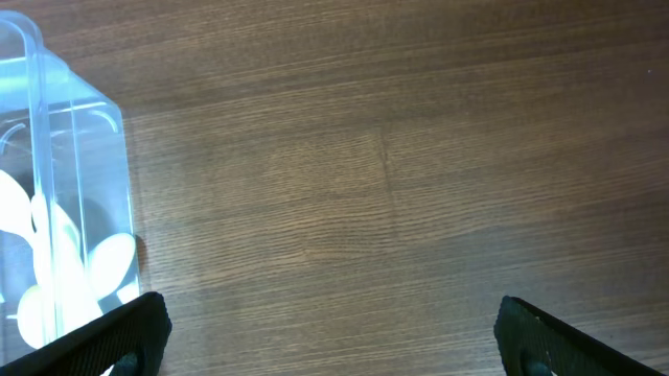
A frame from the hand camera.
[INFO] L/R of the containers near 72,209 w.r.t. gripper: Left
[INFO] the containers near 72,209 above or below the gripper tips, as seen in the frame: Above
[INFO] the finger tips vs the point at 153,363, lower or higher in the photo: Higher
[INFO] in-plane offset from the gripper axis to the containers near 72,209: Left by 211 mm; down by 59 mm
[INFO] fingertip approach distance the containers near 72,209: 167 mm
